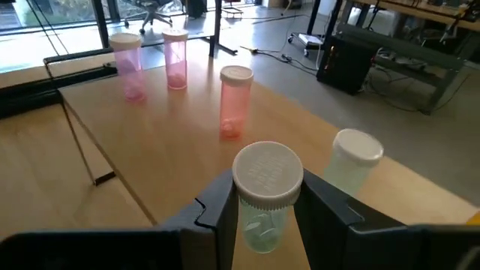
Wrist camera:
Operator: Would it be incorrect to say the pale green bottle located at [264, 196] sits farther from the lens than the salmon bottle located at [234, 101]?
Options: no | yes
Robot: yes
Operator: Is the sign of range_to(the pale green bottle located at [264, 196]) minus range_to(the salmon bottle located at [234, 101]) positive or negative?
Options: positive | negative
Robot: negative
